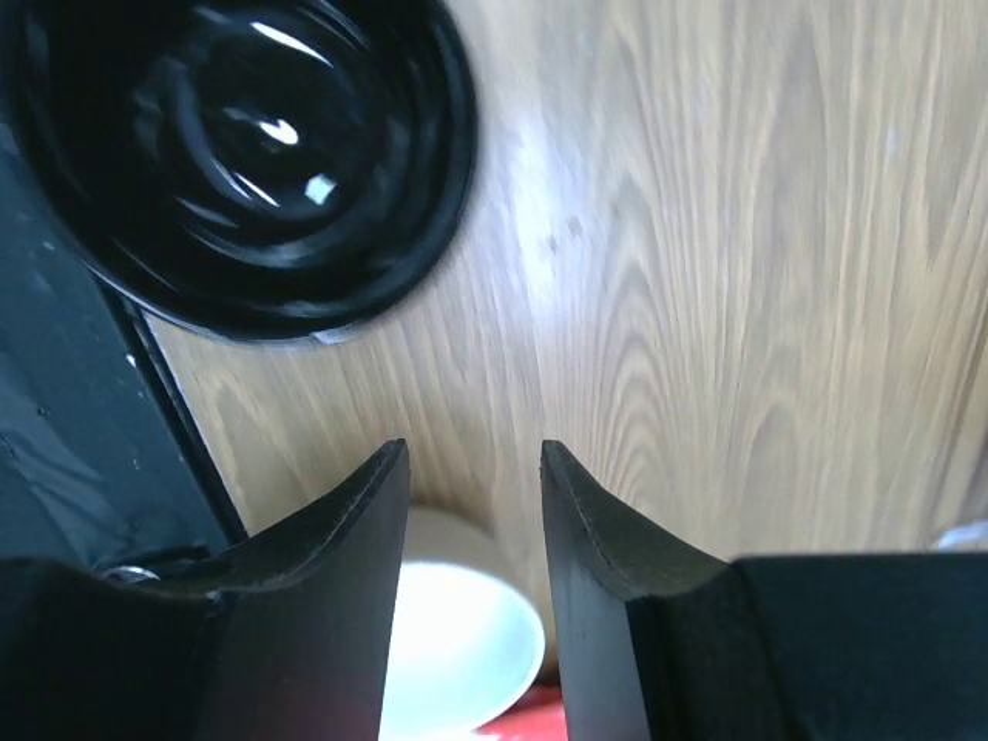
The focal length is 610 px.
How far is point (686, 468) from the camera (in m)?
0.300
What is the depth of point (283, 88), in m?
0.186
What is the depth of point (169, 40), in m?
0.164
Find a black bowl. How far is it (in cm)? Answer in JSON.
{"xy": [255, 165], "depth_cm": 19.3}
